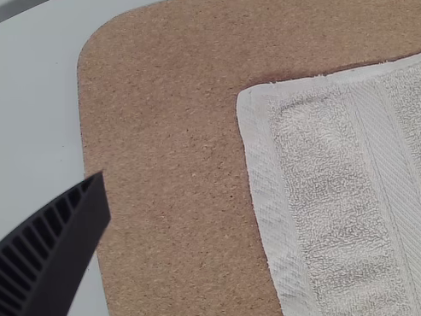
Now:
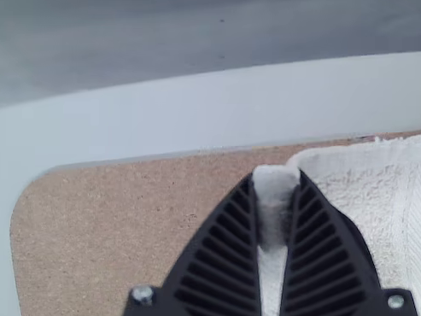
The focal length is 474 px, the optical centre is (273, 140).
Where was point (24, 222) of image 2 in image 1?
[92, 55]
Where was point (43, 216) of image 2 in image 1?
[112, 45]
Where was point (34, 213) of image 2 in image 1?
[103, 46]
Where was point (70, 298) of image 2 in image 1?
[134, 103]
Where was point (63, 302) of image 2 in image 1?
[126, 109]
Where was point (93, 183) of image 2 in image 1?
[157, 12]
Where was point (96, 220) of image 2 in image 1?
[160, 36]
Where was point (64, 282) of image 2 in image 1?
[129, 91]
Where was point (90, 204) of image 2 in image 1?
[155, 26]
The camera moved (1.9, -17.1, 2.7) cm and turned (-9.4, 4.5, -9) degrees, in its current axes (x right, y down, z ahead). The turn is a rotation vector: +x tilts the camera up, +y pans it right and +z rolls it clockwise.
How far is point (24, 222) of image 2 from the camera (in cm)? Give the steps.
Match in image 1: (92, 55)
Lens distortion: too large to triangulate
Depth ~ 23.9 cm
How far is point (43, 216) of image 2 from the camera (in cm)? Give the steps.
Match in image 1: (112, 45)
Lens distortion: too large to triangulate
Depth ~ 24.1 cm
